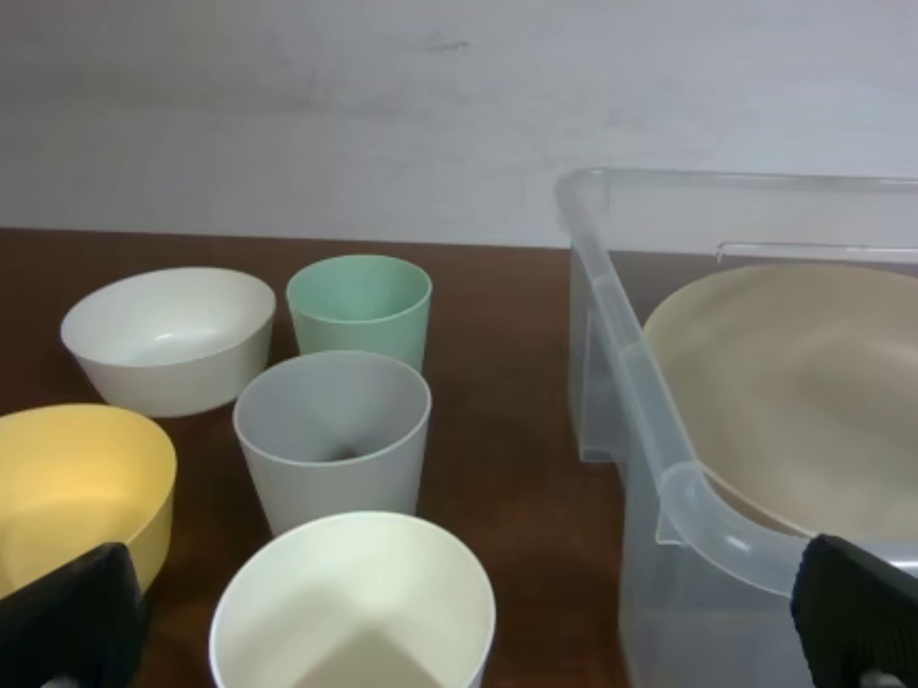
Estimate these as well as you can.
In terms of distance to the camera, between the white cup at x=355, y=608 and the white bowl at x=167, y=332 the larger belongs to the white bowl.
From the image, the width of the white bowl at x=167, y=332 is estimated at 11.2 centimeters.
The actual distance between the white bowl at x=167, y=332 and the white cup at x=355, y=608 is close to 29.0 centimeters.
